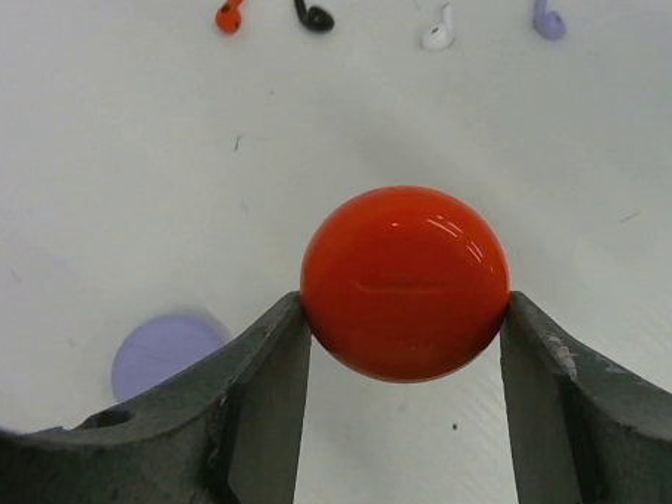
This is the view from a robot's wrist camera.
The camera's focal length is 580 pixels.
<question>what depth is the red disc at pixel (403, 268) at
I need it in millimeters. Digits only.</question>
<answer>124</answer>
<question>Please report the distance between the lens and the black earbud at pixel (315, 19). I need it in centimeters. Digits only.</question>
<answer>32.2</answer>
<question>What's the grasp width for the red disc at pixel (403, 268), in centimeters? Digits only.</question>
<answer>4.6</answer>
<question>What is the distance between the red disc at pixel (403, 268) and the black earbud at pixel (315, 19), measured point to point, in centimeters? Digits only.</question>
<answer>24.1</answer>
